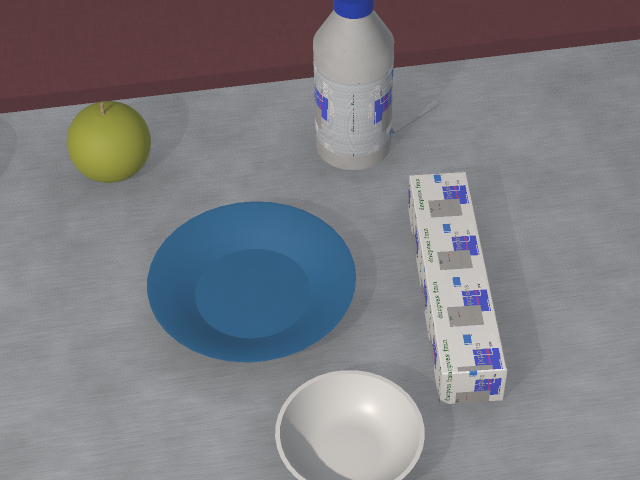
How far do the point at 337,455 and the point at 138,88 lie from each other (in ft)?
5.241

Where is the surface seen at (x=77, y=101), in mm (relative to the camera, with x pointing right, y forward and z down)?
(-444, 2298, -253)

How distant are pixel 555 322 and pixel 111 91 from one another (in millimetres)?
1562

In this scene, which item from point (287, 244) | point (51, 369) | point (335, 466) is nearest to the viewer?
point (335, 466)

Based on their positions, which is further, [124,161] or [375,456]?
[124,161]

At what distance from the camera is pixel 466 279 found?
87.1 centimetres

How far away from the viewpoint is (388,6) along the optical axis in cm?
246.6

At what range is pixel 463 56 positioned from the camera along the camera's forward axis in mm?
2362

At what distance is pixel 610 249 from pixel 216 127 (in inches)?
13.04

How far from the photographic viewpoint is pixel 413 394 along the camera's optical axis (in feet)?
2.796

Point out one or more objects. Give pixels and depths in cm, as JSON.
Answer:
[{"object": "box", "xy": [455, 290], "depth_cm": 86.5}, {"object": "bowl", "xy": [349, 428], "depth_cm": 83.0}]

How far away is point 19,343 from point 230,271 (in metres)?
0.159

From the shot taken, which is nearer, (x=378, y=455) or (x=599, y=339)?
(x=378, y=455)

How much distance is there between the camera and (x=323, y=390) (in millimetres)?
832

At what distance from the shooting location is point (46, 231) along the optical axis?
37.69 inches

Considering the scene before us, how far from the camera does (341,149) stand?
0.980m

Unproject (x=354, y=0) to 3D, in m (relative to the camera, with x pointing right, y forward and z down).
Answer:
(0.025, 0.895, -0.171)

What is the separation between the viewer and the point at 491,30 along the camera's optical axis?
2411mm
